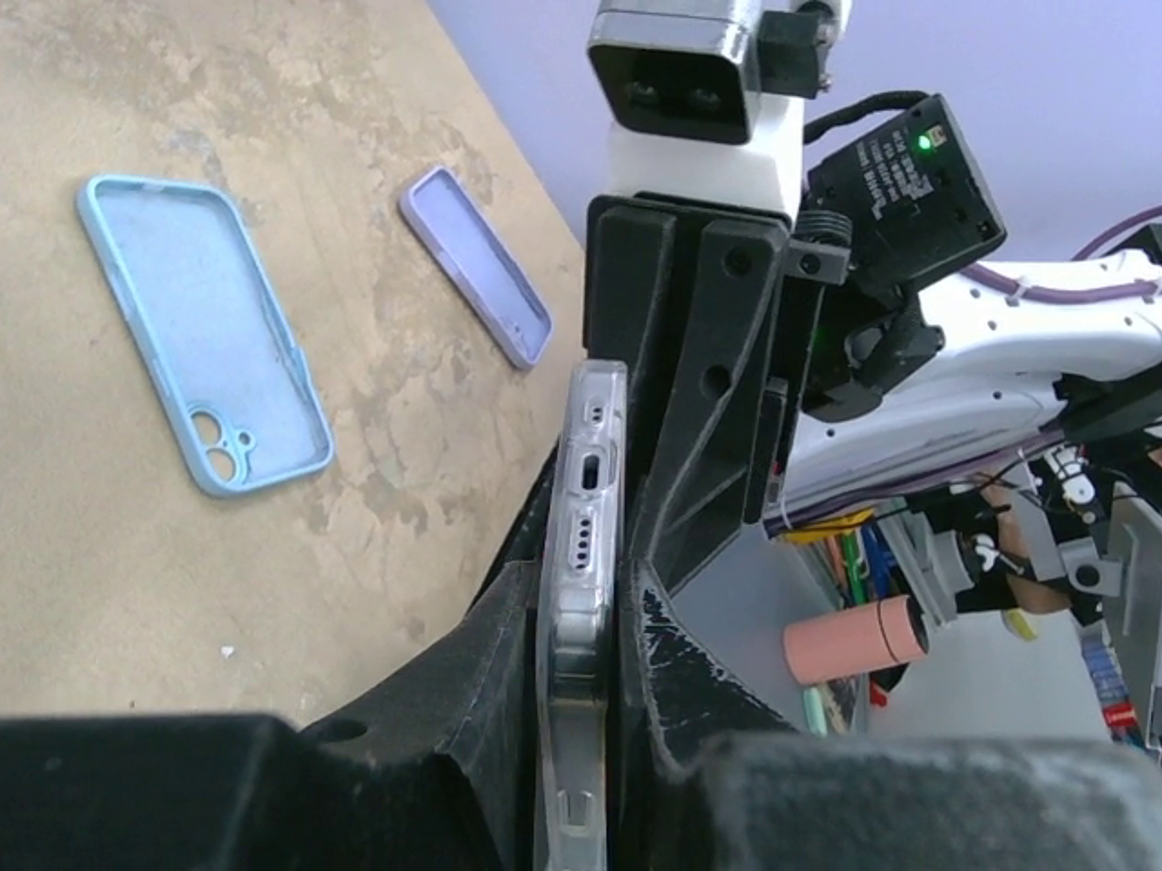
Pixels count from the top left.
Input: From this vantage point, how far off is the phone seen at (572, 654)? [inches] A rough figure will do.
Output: 4
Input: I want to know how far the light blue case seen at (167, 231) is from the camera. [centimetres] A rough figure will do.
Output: 37
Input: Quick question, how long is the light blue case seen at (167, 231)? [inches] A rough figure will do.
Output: 6
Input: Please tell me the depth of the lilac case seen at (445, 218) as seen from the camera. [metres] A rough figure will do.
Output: 0.56
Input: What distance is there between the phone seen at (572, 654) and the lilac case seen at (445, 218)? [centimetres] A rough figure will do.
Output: 51
